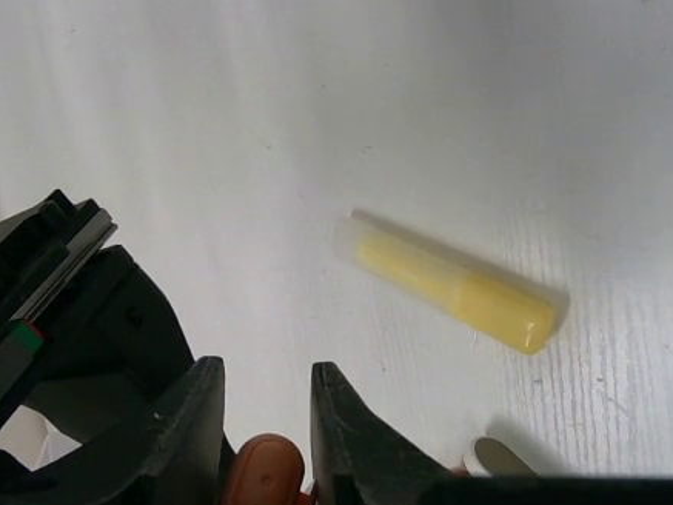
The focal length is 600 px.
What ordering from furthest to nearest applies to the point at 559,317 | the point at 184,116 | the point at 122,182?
the point at 122,182, the point at 184,116, the point at 559,317

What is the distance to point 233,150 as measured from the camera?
366mm

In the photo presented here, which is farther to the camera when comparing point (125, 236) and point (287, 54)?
point (125, 236)

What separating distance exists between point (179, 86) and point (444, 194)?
0.636 ft

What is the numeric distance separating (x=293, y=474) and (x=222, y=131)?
0.936ft

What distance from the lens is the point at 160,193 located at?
1.366 ft

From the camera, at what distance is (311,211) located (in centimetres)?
33.8

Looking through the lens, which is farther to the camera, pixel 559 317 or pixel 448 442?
pixel 448 442

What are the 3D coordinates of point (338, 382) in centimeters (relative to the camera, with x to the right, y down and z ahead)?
(0.0, 2.7, 12.5)

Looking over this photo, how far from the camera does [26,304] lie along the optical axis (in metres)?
0.116

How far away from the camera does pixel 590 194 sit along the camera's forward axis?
250 mm

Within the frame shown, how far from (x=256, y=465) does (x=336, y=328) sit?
9.05 inches

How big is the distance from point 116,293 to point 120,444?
0.055m

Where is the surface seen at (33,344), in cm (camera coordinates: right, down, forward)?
(-6.0, 1.8, 11.4)

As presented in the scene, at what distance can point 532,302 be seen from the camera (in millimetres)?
258

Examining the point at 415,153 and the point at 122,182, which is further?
the point at 122,182

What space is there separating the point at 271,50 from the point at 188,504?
0.284 m

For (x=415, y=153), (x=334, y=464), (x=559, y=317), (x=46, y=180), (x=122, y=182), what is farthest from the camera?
(x=46, y=180)

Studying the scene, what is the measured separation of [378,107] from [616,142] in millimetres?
109

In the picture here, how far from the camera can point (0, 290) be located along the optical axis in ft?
0.386

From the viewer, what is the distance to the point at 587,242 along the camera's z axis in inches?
9.99

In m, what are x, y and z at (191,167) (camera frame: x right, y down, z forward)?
(-0.094, -0.055, 0.391)

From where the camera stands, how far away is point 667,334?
0.792 ft
